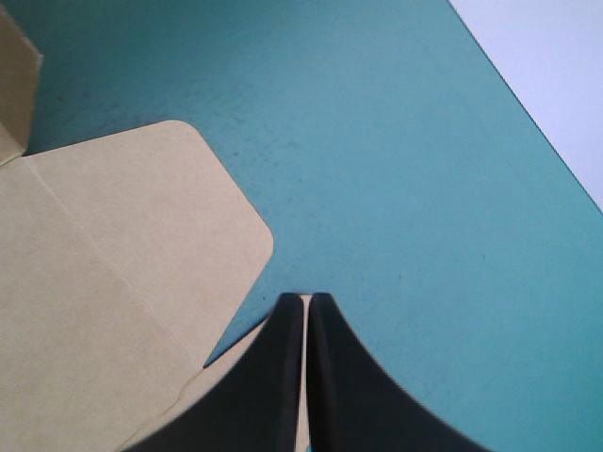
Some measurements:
From this vantage point, how far off is the point at (485, 394)? Tell me briefly.
Estimated at 399 millimetres.
I'd like to know the distance between the point at (366, 384) and the point at (141, 339). Answer in a sentence.
I get 268 millimetres.
What's the z-distance of the point at (422, 342) from the camera? Tell me briefly.
Around 384 millimetres.
200 millimetres: is the point at (422, 245) farther than that from the camera? True or false?
True
Which of these is closer to the viewer: the point at (366, 384) or the point at (141, 339)? Answer in a sentence.
The point at (366, 384) is in front.
I'd like to know how much farther the point at (576, 393) is than the point at (192, 46) from where the camera is. Tell me briefly.
About 90 millimetres.
Measure the point at (576, 393) to the point at (192, 46), straight line. Answer in a sentence.
It's about 451 millimetres.
How far would I have to move to get from the point at (485, 394) to the point at (422, 342) in a straight line? Tell me briefly.
Roughly 76 millimetres.
